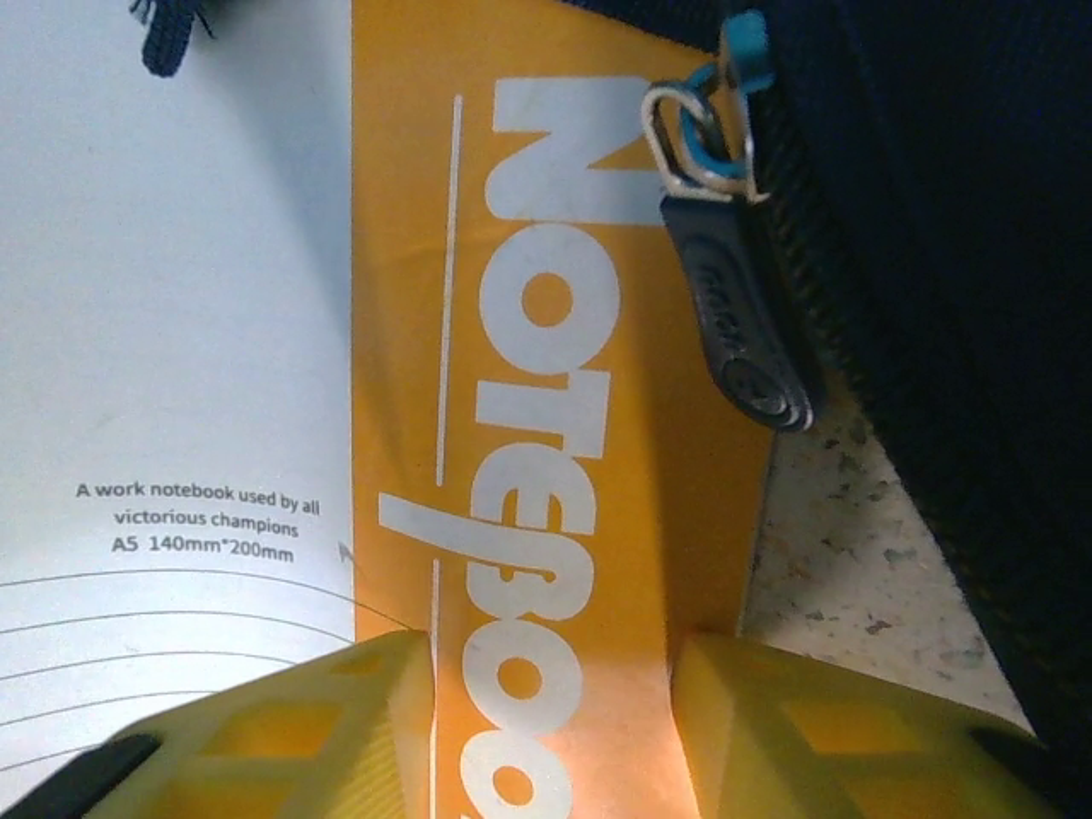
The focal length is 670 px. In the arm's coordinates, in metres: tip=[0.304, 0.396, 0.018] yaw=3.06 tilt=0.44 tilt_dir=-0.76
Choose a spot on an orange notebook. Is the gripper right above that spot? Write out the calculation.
Orange notebook: pixel (558, 476)
Spot straight below the gripper: (569, 647)
Offset right in the image ≈ 0.000 m
Offset up in the image ≈ 0.026 m
Image right, in the arm's axes = (cos(yaw), sin(yaw)) = (cos(3.06), sin(3.06)) = (-0.997, 0.082)
Image up, in the arm's axes = (-sin(yaw), cos(yaw)) = (-0.082, -0.997)
Move = offset right × image right + offset up × image up = 0.000 × (-0.997, 0.082) + 0.026 × (-0.082, -0.997) = (-0.002, -0.026) m
Goal = tip + move = (0.304, 0.396) + (-0.002, -0.026) = (0.302, 0.370) m
Length of the move = √((-0.002)² + (-0.026)²) = 0.026 m
Lined up (within 0.02 m)? 0.026 ≥ 0.02, so no
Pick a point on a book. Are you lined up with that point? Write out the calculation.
Book: pixel (309, 425)
Spot straight below the gripper: (569, 647)
Offset right in the image ≈ -0.043 m
Offset up in the image ≈ 0.031 m
Image right, in the arm's axes = (cos(yaw), sin(yaw)) = (cos(3.06), sin(3.06)) = (-0.997, 0.082)
Image up, in the arm's axes = (-sin(yaw), cos(yaw)) = (-0.082, -0.997)
Move = offset right × image right + offset up × image up = -0.043 × (-0.997, 0.082) + 0.031 × (-0.082, -0.997) = (0.040, -0.034) m
Goal = tip + move = (0.304, 0.396) + (0.040, -0.034) = (0.344, 0.362) m
Length of the move = √(0.040² + (-0.034)²) = 0.052 m
Lined up (within 0.02 m)? 0.052 ≥ 0.02, so no
